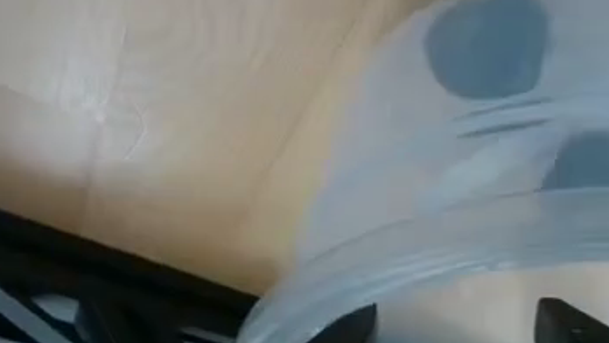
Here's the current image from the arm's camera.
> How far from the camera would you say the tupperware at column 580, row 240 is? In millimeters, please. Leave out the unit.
65
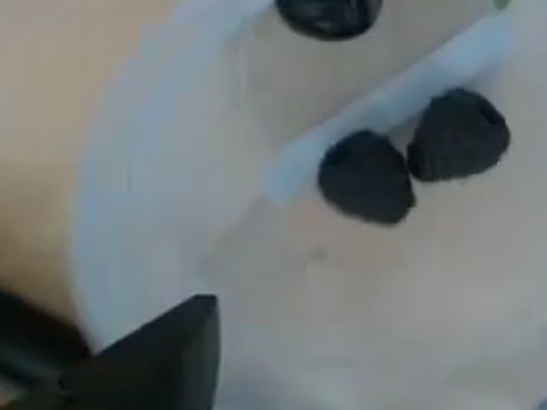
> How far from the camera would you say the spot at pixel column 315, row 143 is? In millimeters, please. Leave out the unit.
188
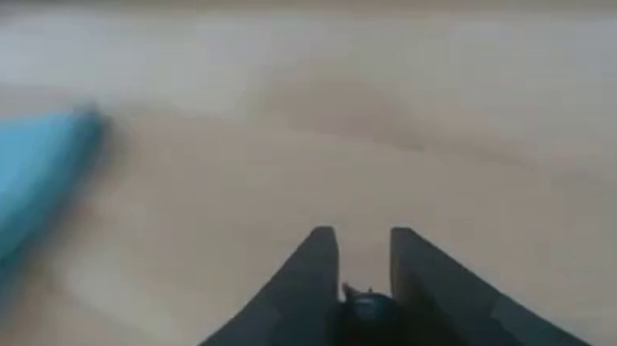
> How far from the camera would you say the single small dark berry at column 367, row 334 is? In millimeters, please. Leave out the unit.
87
